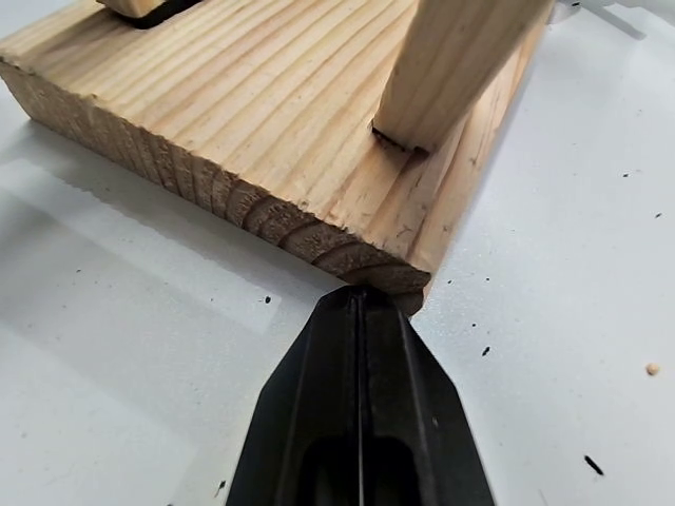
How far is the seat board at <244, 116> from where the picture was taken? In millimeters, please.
94 mm
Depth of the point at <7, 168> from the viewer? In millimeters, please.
106 mm
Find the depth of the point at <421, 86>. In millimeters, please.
81 mm
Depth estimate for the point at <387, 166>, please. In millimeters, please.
92 mm
